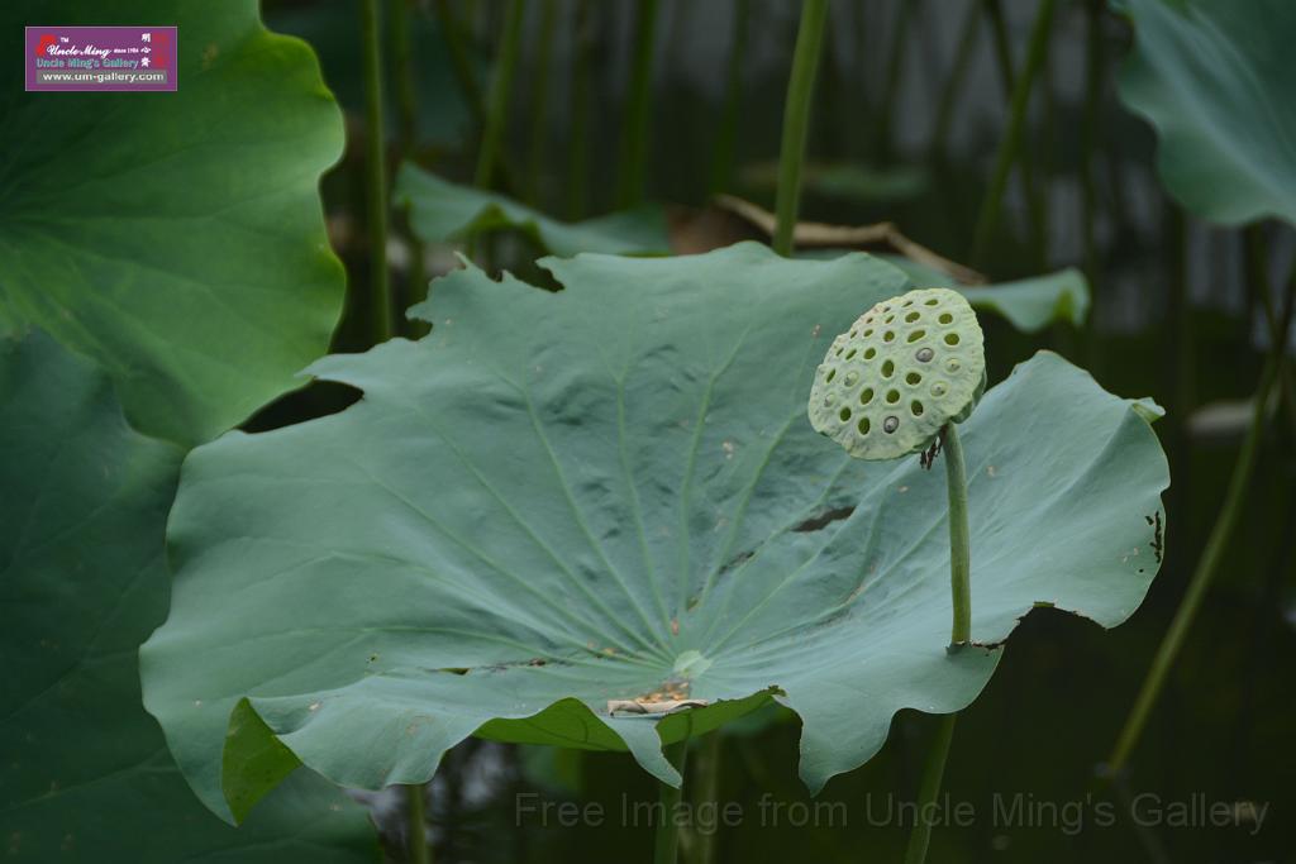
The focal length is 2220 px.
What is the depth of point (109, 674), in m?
1.28
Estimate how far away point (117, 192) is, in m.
1.45
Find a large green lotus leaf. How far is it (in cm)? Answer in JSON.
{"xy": [624, 531], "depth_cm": 127.9}
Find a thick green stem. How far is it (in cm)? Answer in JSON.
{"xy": [958, 538], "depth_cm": 105.8}
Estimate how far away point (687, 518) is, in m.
1.28
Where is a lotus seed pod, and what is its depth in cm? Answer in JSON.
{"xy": [900, 375], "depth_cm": 103.1}
